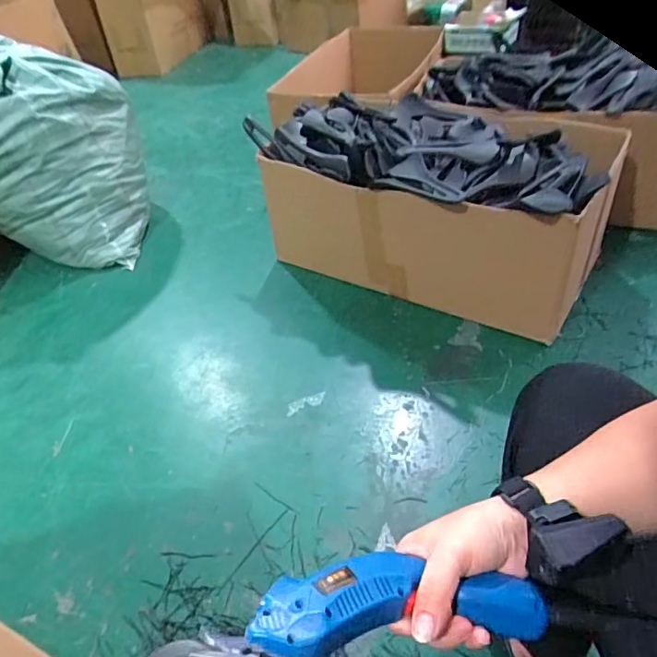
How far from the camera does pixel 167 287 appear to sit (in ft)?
4.866

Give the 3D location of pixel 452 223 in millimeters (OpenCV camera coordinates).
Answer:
(252, -212, 1052)

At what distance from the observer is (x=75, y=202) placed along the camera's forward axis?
146.0 centimetres

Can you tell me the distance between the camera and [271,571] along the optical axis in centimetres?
83.3

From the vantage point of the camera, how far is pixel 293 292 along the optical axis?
1.378 metres

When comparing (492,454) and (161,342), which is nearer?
(492,454)

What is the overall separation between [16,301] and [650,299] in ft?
5.411

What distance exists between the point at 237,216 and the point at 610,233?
110.3 cm

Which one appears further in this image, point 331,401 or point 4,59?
point 4,59

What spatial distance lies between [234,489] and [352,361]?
1.307 feet

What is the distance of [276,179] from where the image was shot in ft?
4.118

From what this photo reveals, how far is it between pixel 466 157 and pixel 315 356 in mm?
560

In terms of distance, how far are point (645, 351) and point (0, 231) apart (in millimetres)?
1715

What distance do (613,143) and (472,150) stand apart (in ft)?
1.087

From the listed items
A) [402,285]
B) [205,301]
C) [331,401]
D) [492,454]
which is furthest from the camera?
[205,301]

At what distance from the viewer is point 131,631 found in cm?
74.7

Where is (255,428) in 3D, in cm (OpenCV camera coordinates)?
(-14.9, 20.4, 105.6)

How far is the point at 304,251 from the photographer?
138.8 cm

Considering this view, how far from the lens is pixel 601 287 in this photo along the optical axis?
1284 millimetres

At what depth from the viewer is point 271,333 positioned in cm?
129.0

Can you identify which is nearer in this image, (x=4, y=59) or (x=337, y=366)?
(x=337, y=366)

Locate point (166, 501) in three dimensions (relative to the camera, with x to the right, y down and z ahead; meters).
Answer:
(-0.282, 0.302, 0.905)

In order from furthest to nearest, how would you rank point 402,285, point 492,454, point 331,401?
point 402,285 > point 331,401 > point 492,454
